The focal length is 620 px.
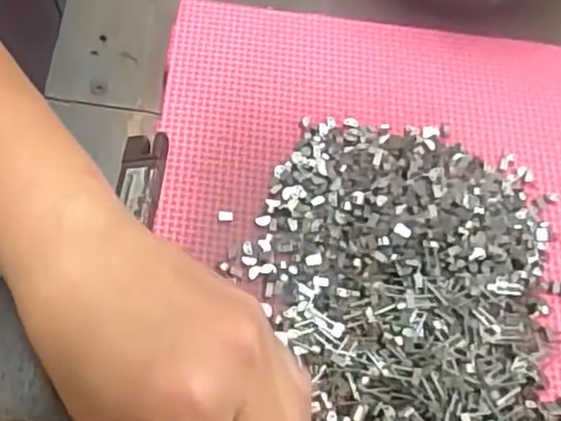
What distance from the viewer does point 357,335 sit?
0.258 m

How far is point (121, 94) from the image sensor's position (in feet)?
1.010

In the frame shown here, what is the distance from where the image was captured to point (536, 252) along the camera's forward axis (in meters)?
0.299

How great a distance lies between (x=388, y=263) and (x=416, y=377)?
4.6 centimetres

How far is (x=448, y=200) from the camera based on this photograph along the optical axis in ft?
0.924

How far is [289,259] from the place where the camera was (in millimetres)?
273

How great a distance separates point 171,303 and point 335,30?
20.4 cm

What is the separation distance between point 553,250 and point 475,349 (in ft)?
0.237

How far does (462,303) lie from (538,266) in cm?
4.7

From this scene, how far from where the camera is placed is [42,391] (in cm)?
24.6

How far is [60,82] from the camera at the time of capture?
30.2cm

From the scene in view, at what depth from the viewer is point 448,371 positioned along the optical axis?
0.252 meters

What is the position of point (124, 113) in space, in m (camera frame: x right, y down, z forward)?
(-0.080, -0.049, 0.303)

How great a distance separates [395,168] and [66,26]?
0.601ft

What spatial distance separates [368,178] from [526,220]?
73mm

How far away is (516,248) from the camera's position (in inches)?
11.46

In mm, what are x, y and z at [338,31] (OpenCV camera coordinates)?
(26, -92, 337)

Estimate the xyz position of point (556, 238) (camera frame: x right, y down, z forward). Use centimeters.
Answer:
(11.4, 1.2, 30.9)
